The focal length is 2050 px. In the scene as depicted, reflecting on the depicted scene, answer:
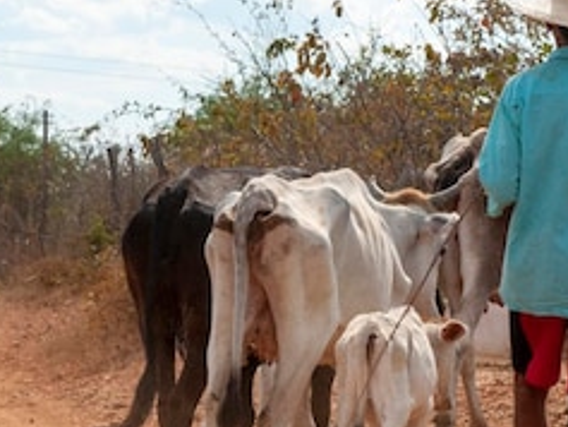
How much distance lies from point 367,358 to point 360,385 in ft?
0.39

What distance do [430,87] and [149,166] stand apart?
23609mm

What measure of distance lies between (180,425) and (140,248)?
1.26 metres

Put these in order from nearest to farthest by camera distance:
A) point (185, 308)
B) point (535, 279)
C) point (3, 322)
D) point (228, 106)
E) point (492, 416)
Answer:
point (535, 279) < point (185, 308) < point (492, 416) < point (228, 106) < point (3, 322)

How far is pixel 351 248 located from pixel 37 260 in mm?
29140

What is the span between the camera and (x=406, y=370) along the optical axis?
9016mm

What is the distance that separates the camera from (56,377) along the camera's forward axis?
19704mm

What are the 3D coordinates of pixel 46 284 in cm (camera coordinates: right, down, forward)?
(-384, 114, 3339)

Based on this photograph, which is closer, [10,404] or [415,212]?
[415,212]

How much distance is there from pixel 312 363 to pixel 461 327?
2.72 feet

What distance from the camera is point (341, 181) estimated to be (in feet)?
33.8

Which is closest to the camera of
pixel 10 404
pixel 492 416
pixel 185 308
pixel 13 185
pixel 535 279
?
pixel 535 279

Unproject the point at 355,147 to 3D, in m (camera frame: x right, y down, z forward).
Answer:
(0.67, -0.61, 19.13)

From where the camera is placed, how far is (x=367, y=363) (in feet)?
29.5

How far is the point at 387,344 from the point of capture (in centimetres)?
894

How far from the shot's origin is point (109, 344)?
67.5ft

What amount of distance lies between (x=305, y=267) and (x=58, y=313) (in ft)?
63.6

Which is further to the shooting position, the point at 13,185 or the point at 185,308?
the point at 13,185

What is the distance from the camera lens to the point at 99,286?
2356 cm

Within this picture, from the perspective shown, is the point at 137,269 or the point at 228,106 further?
the point at 228,106

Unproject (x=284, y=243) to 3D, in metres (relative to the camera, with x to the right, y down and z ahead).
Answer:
(0.00, 0.13, 9.18)

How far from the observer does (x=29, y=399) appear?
17954 millimetres

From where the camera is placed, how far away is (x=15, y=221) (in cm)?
4657
